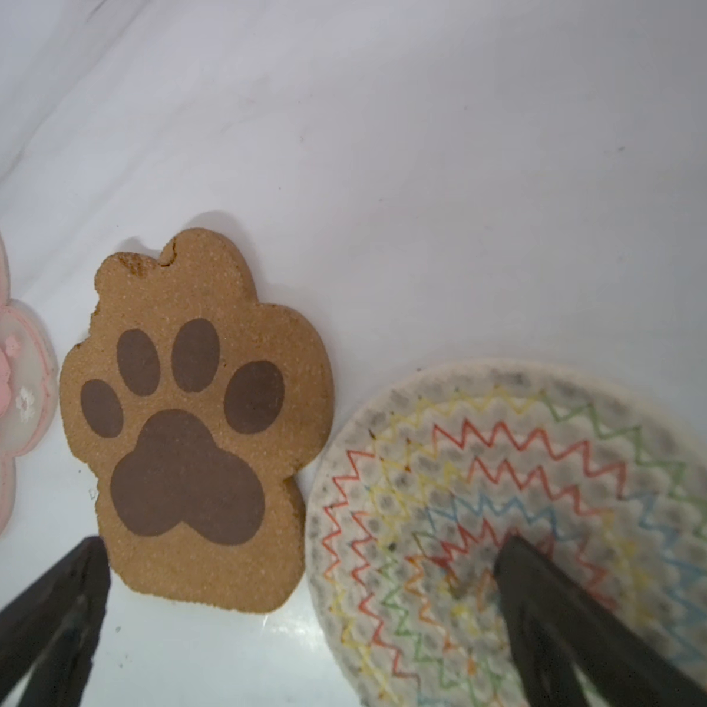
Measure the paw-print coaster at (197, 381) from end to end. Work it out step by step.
True size ≈ 12.5 cm
Edges: (158, 594), (227, 240)
Size in the image = √((227 − 158)² + (594 − 240)²) = 361 px
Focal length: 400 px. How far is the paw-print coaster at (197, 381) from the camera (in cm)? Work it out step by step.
Depth = focal length × true size ÷ size in the image = 400 × 12.5 ÷ 361 = 13.9 cm
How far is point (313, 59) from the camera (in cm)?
12.1
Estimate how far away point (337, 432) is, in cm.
11.9
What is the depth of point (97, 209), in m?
0.16
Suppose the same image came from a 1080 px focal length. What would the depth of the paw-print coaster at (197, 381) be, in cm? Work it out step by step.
Depth = focal length × true size ÷ size in the image = 1080 × 12.5 ÷ 361 = 37.4 cm
